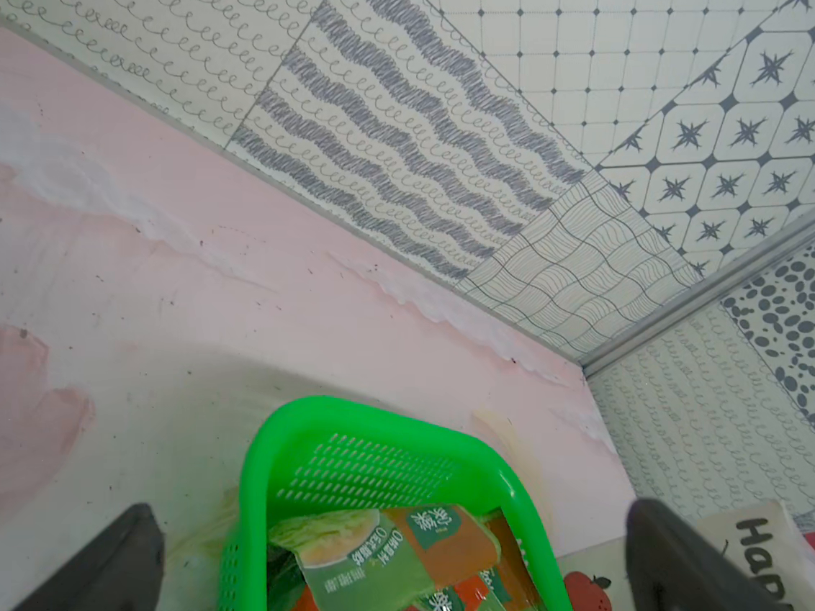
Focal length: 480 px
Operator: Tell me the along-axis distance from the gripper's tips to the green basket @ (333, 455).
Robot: 176 mm.
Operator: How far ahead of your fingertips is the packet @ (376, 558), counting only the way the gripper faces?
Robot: 101 mm.
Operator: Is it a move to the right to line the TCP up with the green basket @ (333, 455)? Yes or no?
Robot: No.
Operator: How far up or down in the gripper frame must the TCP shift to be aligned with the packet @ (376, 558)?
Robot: Down: 165 mm.
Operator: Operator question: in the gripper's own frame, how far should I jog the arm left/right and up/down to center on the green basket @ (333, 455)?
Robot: Left: 41 mm, down: 178 mm.
